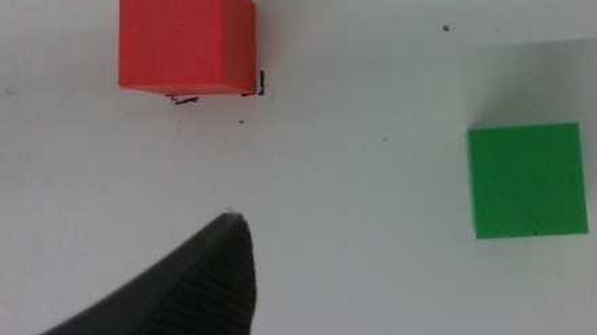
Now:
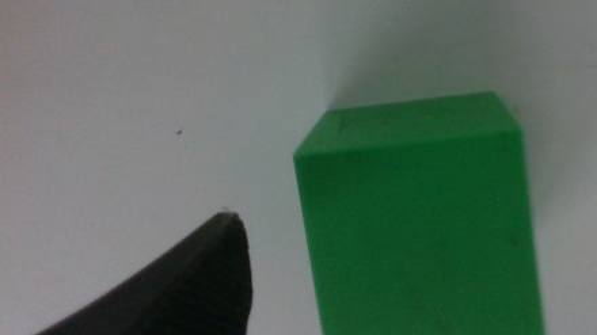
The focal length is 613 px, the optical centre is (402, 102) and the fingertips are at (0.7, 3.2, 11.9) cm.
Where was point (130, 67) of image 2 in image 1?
[363, 102]
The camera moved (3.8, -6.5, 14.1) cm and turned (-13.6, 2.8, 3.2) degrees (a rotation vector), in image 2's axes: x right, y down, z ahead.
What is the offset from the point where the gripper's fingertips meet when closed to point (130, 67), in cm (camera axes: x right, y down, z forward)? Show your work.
Match in image 1: (363, 102)
Lens distortion: small
Without the rotation = (363, 102) rotated by (13.6, -2.8, -3.2) degrees = (327, -43)
Parallax in x = 327 − 130 = 197 px
Pixels from centre = 327 − 402 = -75 px
Depth = (focal length × move right − pixels from centre × move ahead) / parallax = (613 × 3.8 − (-75) × 14.1) / 197 = (2329.4 − (-1057.5)) / 197 = 3386.9 / 197 = 17.2 cm
Right of the camera = (x − centre x) × depth / focal length = (130 − 402) × 17.2 / 613 = -7.6 cm
Down from the camera = (y − centre y) × depth / focal length = (67 − 102) × 17.2 / 613 = -1.0 cm
Offset = (right, down, depth) − fingertips = (-7.6, -1.0, 17.2) − (0.7, 3.2, 11.9) = (-8.3, -4.2, 5.3) cm
Between the fingers? no
